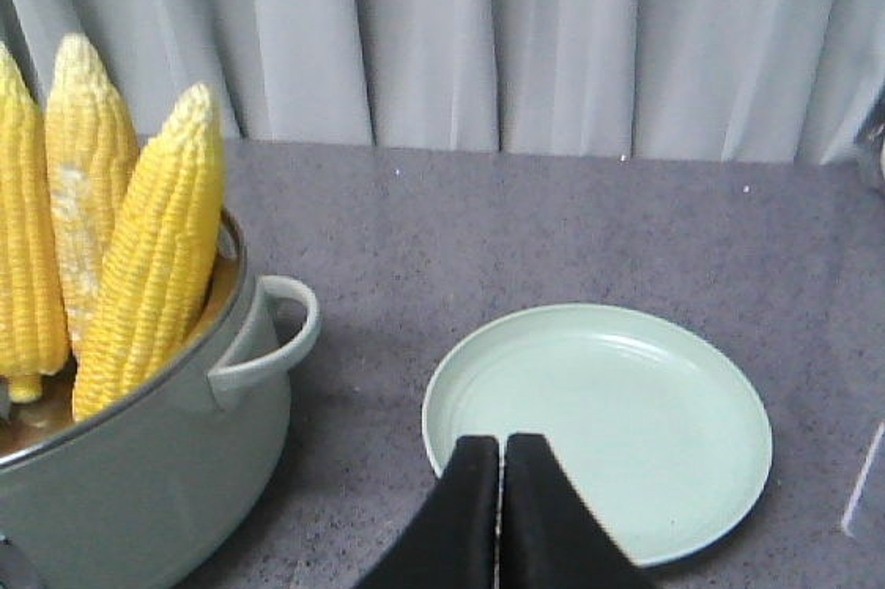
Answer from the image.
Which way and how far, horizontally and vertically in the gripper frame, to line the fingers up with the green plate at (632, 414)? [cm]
Right by 8.0cm and down by 16.9cm.
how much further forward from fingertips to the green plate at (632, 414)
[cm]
31.7cm.
